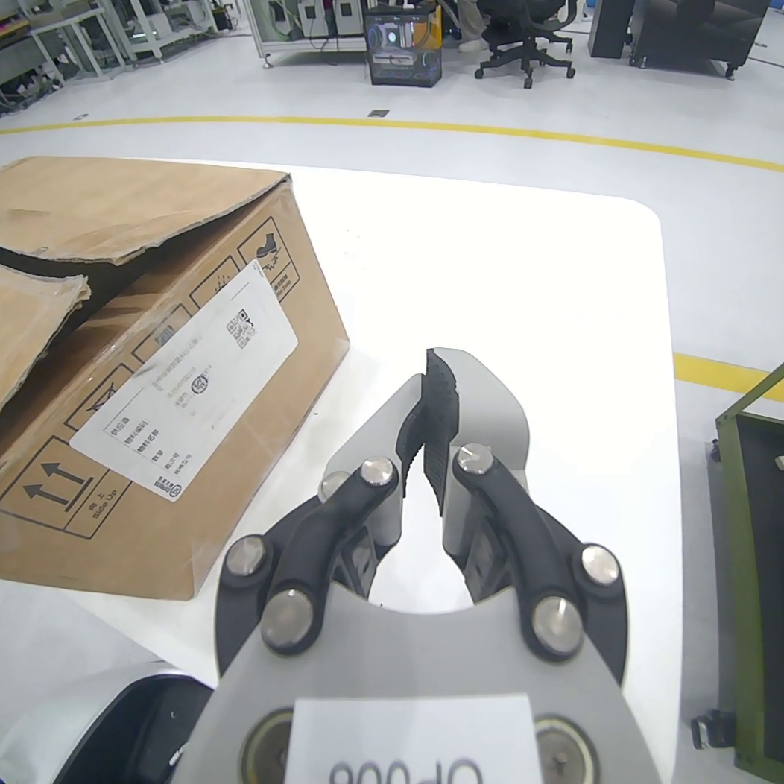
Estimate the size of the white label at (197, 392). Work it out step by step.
Physical span ≈ 12.5 cm
Opposite edges: (119, 473), (280, 308)
Span in the image = √((280 − 119)² + (473 − 308)²) = 231 px
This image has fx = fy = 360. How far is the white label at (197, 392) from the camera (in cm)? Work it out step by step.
Depth = focal length × physical span ÷ span in the image = 360 × 12.5 ÷ 231 = 19.5 cm
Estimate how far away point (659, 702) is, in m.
0.186
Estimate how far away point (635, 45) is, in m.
2.428
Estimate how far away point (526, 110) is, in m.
2.077
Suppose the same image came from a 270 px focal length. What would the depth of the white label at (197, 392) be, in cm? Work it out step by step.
Depth = focal length × physical span ÷ span in the image = 270 × 12.5 ÷ 231 = 14.6 cm
